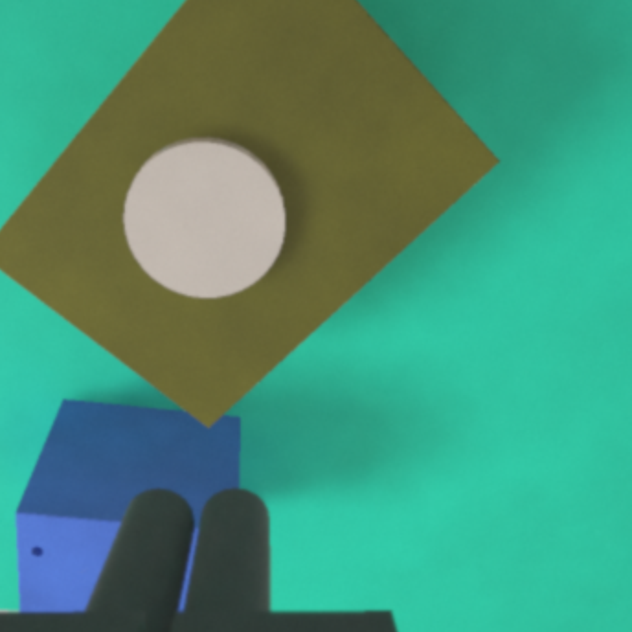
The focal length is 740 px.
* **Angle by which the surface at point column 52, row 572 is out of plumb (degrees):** 90
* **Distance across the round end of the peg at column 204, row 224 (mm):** 48
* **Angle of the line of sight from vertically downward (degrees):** 26
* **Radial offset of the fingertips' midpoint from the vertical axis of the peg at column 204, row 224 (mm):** 6
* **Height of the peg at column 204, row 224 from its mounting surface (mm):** 7
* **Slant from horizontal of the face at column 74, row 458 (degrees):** 90
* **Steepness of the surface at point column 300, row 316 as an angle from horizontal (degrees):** 0
